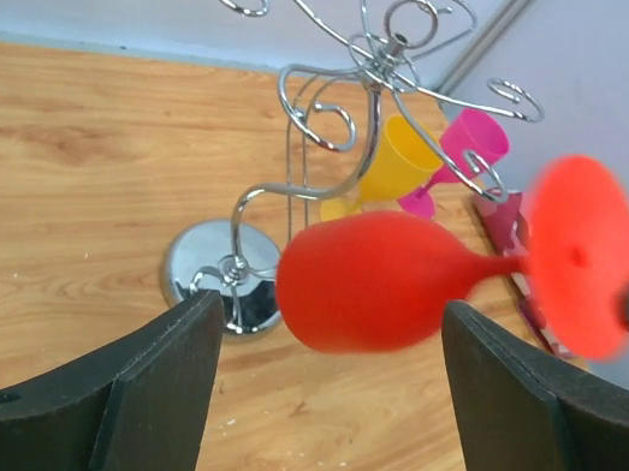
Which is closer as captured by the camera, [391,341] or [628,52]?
[391,341]

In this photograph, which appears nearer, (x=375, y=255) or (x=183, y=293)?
(x=375, y=255)

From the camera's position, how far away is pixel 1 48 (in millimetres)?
609

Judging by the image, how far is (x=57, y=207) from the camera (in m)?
0.536

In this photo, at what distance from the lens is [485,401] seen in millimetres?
107

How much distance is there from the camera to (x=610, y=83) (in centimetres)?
79.6

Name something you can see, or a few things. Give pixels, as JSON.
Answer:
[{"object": "rack", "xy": [360, 60]}, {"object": "yellow glass", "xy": [392, 162]}, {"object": "red glass", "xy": [379, 282]}]

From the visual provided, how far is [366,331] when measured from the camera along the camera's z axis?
0.821 feet

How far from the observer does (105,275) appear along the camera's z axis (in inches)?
20.45

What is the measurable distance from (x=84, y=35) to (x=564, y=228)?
0.685m

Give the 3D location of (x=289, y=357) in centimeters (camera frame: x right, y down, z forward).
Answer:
(-2.7, 13.2, 56.2)

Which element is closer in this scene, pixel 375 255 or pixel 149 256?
pixel 375 255

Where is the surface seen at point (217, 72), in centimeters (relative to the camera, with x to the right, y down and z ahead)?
(-14.0, -23.5, 75.8)

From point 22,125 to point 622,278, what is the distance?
1.923ft

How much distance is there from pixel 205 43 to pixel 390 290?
64.4cm

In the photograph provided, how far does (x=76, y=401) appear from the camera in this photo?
73 millimetres

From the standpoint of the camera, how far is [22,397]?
7.7cm

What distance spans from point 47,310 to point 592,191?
45.9cm
